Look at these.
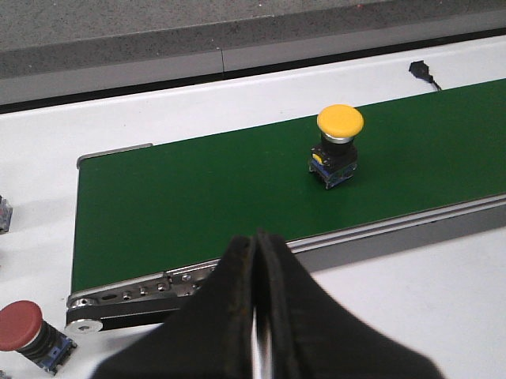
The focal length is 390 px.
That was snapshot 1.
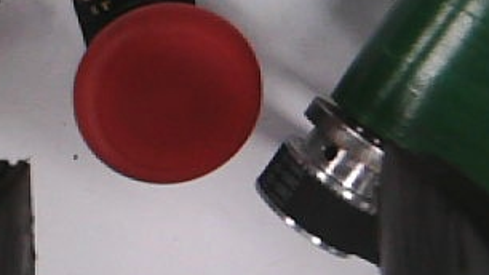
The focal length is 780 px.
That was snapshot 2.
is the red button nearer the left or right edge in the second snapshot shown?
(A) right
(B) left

B

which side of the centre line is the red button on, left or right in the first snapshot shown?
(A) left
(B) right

A

